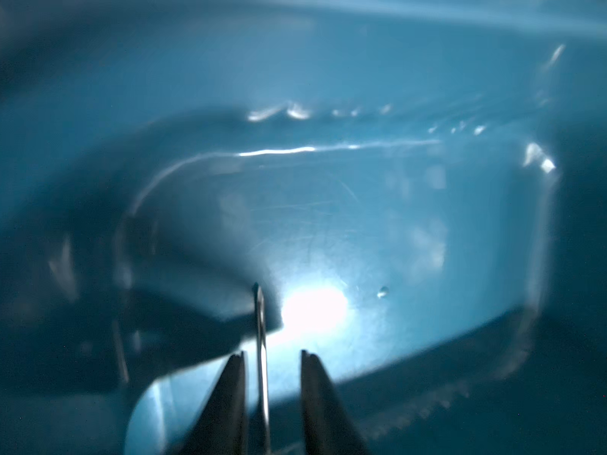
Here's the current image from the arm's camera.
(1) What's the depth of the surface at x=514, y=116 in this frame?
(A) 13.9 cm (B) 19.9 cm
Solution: (A) 13.9 cm
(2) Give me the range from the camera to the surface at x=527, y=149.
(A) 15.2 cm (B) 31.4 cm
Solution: (A) 15.2 cm
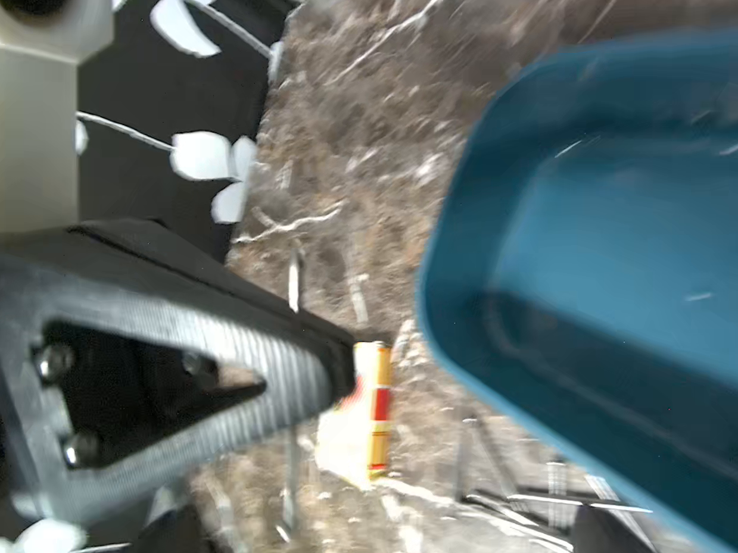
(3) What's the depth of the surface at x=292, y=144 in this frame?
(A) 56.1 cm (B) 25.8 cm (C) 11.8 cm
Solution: (A) 56.1 cm
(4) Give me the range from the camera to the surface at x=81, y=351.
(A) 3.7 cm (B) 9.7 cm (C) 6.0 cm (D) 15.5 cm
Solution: (B) 9.7 cm
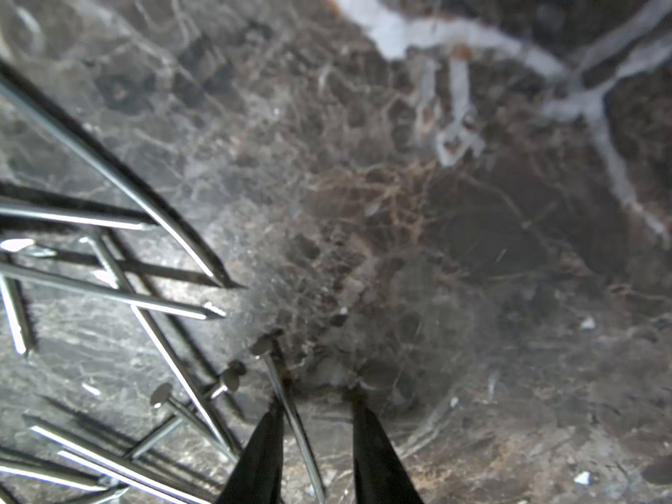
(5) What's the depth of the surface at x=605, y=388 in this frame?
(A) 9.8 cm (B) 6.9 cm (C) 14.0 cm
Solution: (A) 9.8 cm
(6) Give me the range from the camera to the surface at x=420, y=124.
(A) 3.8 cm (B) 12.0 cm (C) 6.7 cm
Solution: (C) 6.7 cm
